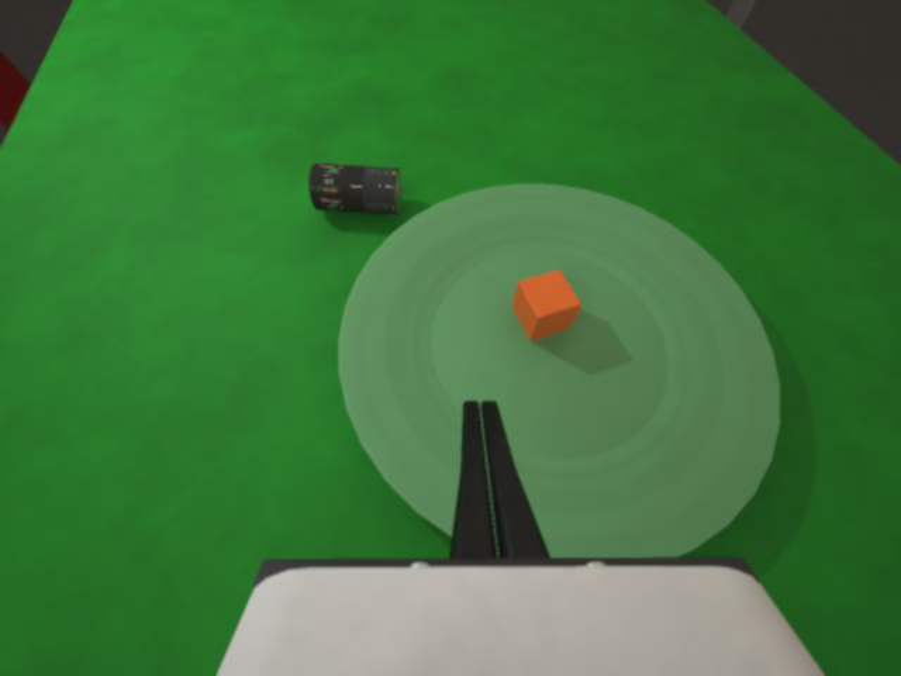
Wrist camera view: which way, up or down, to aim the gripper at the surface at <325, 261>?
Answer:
up
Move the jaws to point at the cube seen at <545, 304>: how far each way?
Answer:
44 millimetres to the right, 3 millimetres up
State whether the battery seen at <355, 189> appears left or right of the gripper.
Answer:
left
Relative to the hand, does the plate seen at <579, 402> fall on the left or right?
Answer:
right
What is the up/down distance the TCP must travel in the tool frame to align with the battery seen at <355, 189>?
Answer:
56 millimetres up
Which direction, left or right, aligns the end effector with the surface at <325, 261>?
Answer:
left
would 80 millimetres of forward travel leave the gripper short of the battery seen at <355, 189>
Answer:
yes
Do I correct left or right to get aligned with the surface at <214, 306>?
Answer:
left
